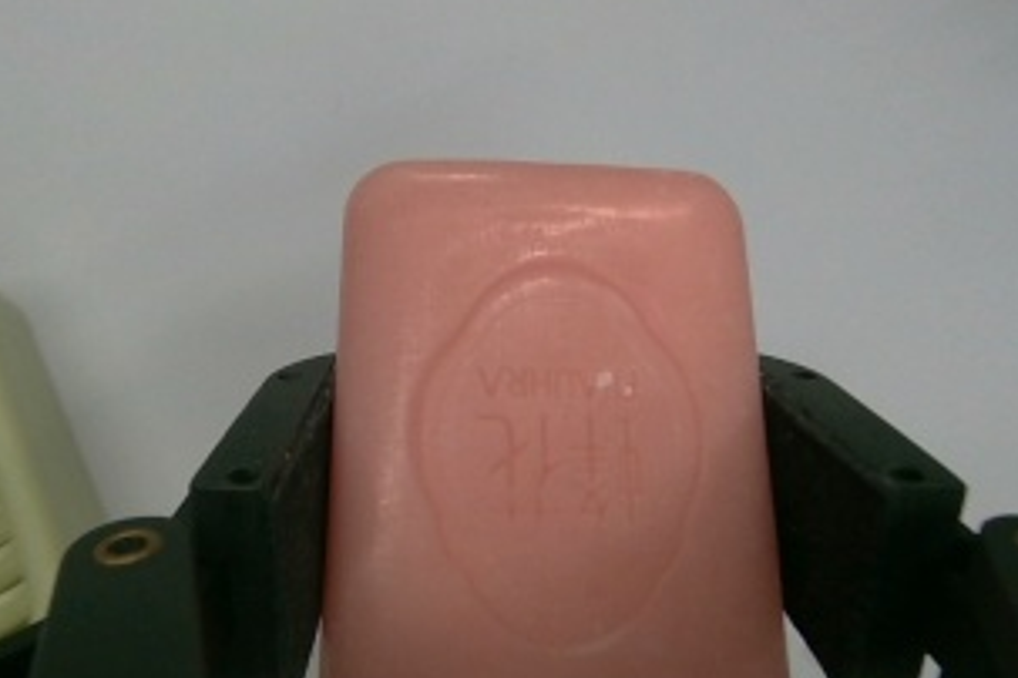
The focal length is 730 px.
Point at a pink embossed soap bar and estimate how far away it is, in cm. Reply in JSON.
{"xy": [552, 619], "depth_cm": 6.8}
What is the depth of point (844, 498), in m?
0.069
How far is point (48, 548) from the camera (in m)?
0.143
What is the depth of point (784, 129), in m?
0.239
